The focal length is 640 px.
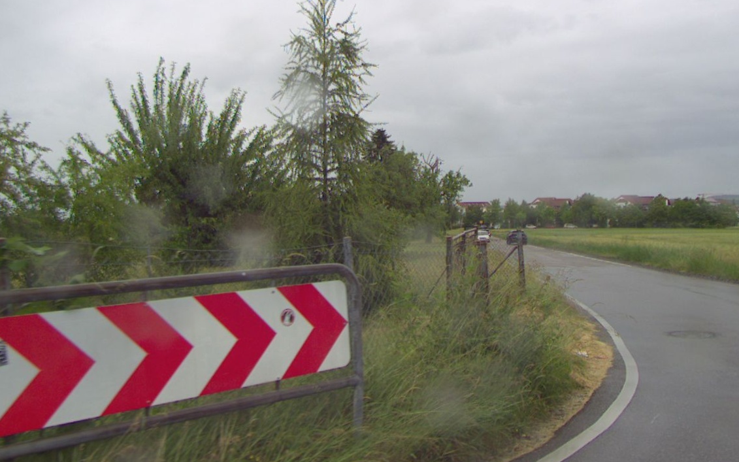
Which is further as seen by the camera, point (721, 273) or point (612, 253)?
point (612, 253)

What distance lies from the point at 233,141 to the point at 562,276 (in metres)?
9.11

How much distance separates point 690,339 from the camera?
8999 mm

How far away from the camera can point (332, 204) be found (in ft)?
35.6

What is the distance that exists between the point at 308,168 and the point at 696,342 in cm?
616

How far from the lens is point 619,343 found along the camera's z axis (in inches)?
353

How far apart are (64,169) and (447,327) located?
11012 millimetres

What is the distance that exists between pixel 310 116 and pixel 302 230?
1901 mm

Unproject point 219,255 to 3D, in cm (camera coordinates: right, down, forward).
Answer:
(-730, 114, 3085)

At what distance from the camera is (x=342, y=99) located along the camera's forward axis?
37.7ft

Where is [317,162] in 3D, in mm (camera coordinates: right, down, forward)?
(-905, -1124, 10926)

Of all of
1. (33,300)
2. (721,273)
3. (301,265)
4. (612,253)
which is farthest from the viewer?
(612,253)

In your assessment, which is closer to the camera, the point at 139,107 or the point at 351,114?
the point at 351,114

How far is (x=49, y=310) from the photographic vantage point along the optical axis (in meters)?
2.94

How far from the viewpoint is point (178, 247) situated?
1825 cm

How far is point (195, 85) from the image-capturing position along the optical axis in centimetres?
1928

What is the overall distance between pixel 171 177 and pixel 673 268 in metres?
16.3

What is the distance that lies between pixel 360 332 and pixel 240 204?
942cm

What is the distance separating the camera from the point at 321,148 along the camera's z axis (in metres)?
10.7

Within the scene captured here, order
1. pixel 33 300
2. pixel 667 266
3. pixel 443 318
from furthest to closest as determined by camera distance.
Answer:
pixel 667 266
pixel 443 318
pixel 33 300

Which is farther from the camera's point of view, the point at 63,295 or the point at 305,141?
the point at 305,141

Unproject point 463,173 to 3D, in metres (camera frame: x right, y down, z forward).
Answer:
(8.72, -5.21, 61.18)

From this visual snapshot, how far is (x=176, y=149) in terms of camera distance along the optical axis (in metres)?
18.2
